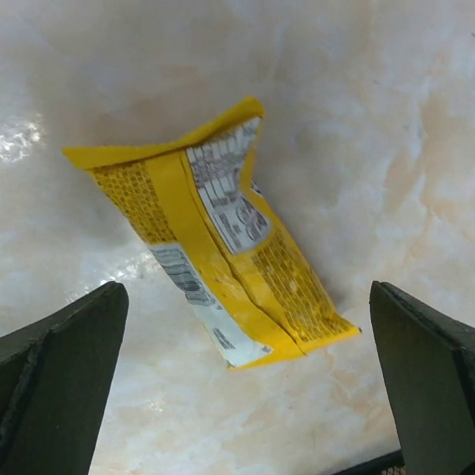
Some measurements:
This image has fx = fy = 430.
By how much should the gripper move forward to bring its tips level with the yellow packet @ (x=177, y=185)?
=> 0.5 inches
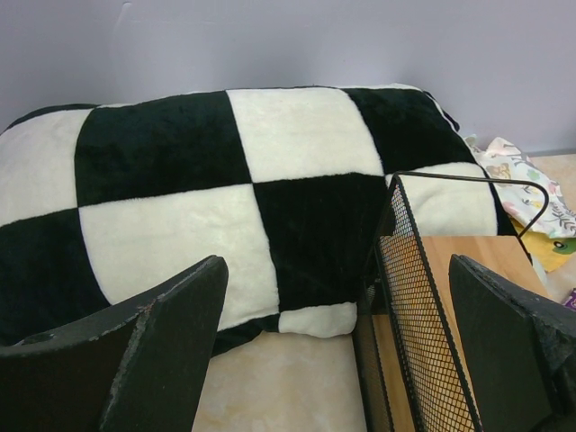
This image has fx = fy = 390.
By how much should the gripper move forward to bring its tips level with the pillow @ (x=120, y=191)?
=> 6.3 inches
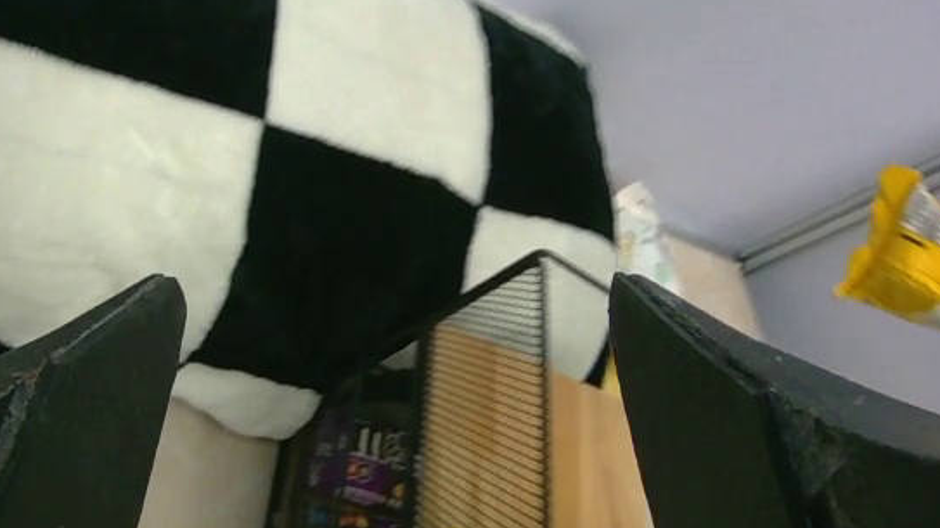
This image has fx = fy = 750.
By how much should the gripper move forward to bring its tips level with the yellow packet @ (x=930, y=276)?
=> 3.4 inches
